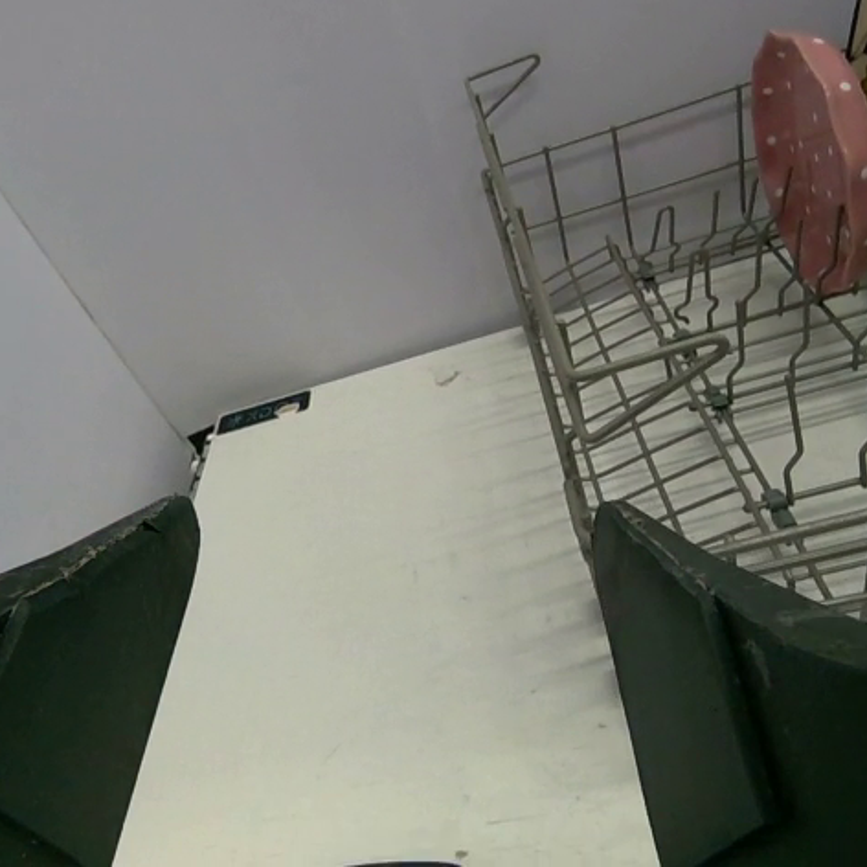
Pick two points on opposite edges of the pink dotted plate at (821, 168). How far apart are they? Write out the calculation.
True size ≈ 17.5 cm
Edges: (797, 34), (843, 291)
Size in pixels = √((843 - 797)² + (291 - 34)²) = 261 px
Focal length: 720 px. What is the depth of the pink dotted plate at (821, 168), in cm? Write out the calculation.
Depth = focal length · true size / size in pixels = 720 · 17.5 / 261 = 48.3 cm
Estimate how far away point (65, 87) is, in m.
0.59
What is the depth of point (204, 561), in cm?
64.1
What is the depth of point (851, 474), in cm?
48.0
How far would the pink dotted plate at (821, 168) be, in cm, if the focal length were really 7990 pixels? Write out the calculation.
Depth = focal length · true size / size in pixels = 7990 · 17.5 / 261 = 535.7 cm
